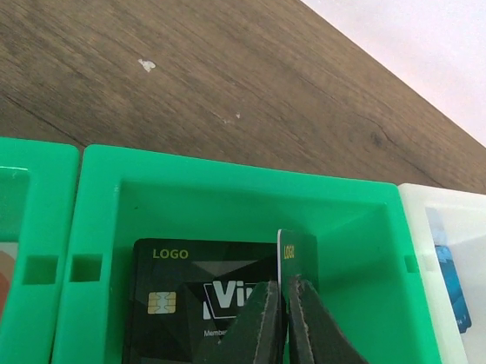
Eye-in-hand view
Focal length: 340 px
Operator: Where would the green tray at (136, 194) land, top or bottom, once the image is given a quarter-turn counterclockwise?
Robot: bottom
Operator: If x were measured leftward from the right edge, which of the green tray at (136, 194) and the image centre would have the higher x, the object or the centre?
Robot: the object
